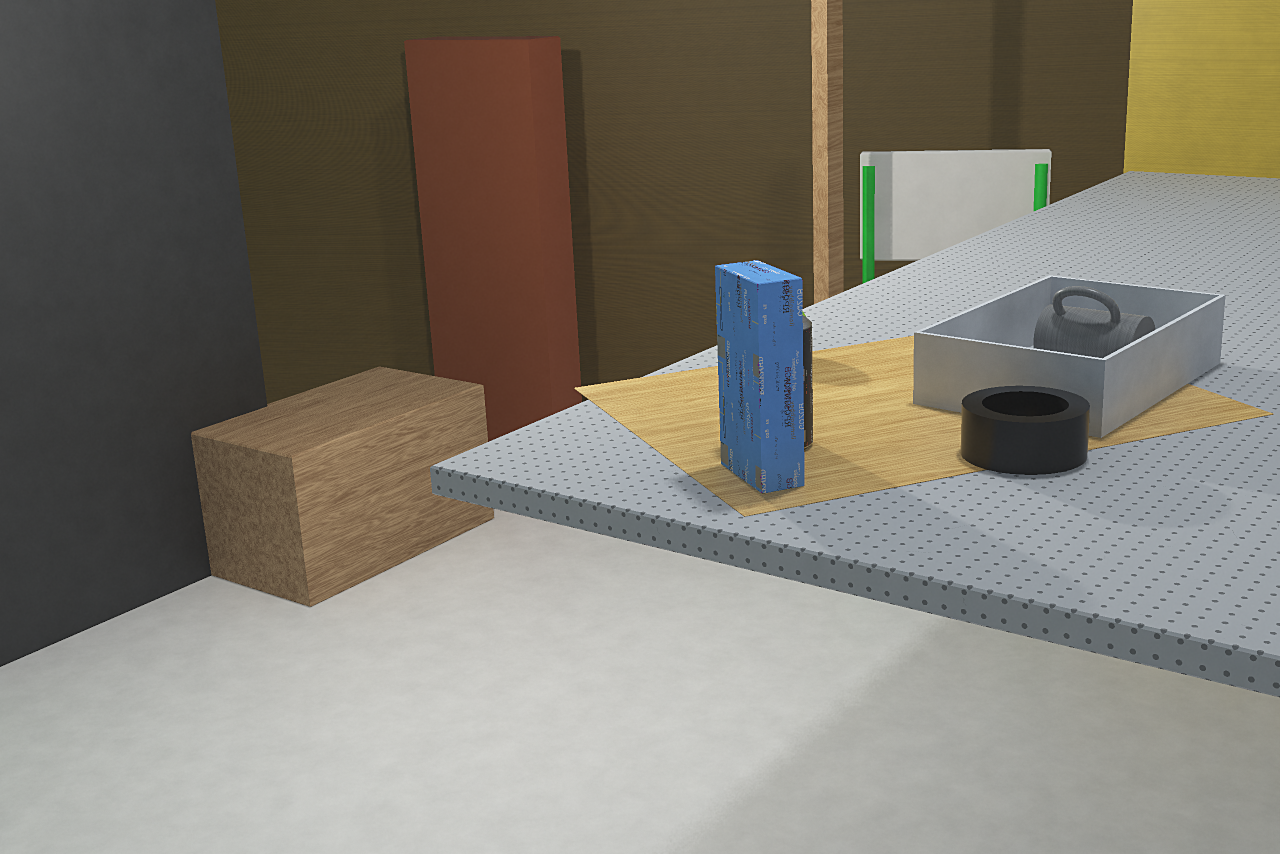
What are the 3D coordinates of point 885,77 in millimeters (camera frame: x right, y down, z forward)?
(639, -910, 3851)

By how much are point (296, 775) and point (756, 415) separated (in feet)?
5.113

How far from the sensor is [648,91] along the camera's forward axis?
400.2 centimetres

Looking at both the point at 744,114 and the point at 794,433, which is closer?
the point at 794,433

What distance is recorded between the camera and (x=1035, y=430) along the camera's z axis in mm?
1279

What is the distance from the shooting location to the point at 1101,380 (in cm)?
136.1

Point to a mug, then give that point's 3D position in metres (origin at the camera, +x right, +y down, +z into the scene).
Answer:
(1087, 326), at (0.466, -0.105, 1.539)

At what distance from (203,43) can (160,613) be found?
122.1cm

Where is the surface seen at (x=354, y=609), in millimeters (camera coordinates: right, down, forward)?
(-610, 390, 3158)

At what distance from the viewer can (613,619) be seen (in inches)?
120.21

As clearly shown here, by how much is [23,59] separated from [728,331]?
206.8cm

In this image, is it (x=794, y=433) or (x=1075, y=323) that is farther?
(x=1075, y=323)

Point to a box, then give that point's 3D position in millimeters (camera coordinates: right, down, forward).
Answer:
[761,374], at (102, -44, 1244)

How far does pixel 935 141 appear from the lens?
387.3 cm

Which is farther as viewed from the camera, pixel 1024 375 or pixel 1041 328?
pixel 1041 328

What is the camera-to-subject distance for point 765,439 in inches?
49.72

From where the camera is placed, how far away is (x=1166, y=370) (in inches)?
58.03

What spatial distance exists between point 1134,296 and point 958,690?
1242mm

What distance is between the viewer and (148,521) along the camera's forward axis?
320.4cm
